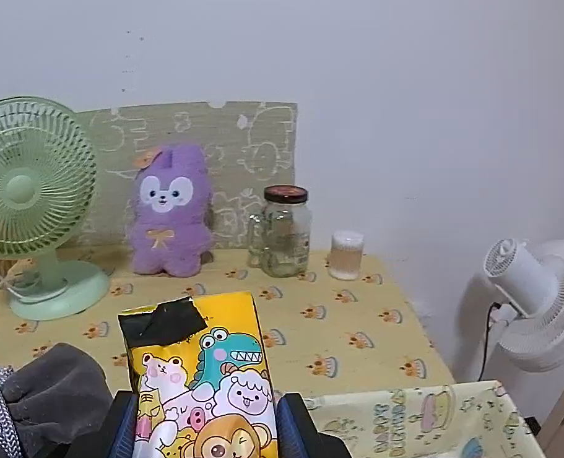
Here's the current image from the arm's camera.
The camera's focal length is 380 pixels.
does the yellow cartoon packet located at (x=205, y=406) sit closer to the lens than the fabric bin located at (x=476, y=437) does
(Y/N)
Y.
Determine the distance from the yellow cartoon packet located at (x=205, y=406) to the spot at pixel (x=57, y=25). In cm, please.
Around 71.9cm.
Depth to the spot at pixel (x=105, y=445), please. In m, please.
Around 0.074m.
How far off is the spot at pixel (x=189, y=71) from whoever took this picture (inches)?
Around 24.2in.
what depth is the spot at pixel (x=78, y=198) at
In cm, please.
Around 44.3cm.
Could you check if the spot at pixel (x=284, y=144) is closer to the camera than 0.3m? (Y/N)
N.
